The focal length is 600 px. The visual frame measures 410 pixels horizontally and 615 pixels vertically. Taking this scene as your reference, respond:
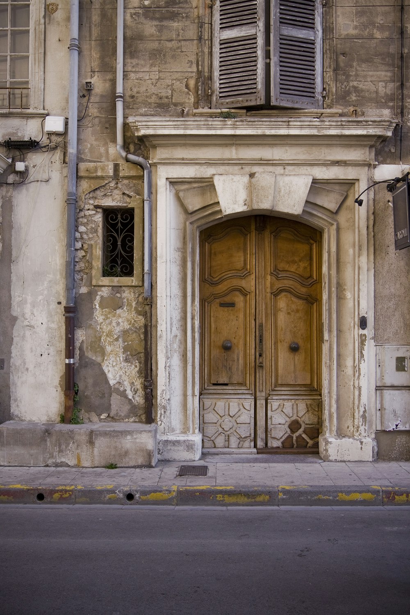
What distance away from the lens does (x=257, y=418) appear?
834 cm

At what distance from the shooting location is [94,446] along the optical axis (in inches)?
293

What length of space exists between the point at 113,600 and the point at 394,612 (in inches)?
75.3

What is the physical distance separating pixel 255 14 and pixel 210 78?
1.03 meters

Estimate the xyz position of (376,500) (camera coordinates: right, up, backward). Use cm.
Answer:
(187, -211, -652)

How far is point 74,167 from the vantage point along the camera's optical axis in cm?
797

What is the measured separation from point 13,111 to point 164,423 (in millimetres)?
4676

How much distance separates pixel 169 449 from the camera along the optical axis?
25.7ft

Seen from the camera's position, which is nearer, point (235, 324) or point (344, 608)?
point (344, 608)

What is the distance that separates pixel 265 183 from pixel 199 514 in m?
4.20

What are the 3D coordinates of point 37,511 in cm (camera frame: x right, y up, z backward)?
(-175, -214, -626)

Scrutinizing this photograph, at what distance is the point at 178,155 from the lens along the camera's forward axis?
7953 millimetres

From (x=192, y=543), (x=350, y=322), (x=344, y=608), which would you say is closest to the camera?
(x=344, y=608)

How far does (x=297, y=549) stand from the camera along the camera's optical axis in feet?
17.0

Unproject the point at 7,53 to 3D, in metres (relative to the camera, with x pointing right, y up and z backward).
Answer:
(-2.78, 3.56, -8.40)

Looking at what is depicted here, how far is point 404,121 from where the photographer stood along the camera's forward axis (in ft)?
26.4

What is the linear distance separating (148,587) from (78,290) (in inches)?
179

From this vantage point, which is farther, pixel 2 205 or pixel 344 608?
pixel 2 205

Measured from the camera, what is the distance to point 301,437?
8.34 meters

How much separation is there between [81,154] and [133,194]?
913mm

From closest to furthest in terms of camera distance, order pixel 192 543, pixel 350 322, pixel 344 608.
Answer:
pixel 344 608, pixel 192 543, pixel 350 322

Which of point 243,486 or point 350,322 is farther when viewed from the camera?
point 350,322

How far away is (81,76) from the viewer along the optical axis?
8172 mm
